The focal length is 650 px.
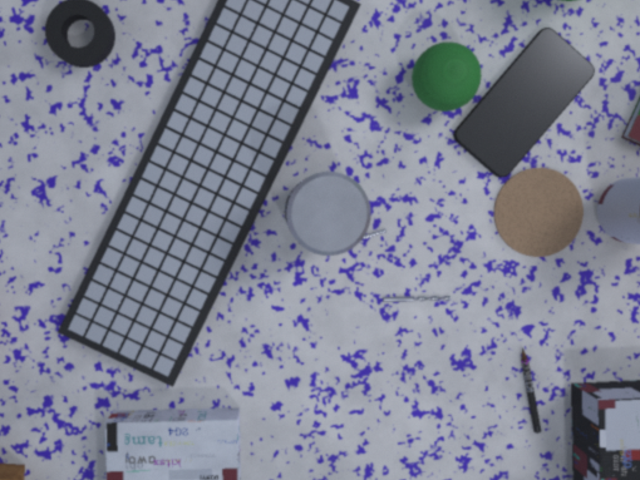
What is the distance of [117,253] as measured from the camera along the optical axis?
646mm

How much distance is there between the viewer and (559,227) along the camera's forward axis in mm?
691

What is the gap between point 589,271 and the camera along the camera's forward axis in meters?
0.70

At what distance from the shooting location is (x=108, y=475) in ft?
2.10

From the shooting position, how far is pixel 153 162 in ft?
2.12

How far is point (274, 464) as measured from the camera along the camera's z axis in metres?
0.69

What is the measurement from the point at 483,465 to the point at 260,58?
48.6 centimetres

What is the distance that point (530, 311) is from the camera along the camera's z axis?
698mm

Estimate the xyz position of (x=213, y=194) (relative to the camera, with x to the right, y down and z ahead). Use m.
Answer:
(-0.107, -0.046, 0.649)

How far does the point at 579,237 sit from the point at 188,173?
0.41m

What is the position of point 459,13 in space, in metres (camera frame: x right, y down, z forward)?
(0.144, -0.234, 0.673)

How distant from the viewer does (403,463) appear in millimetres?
699

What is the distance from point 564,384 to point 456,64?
35.7cm
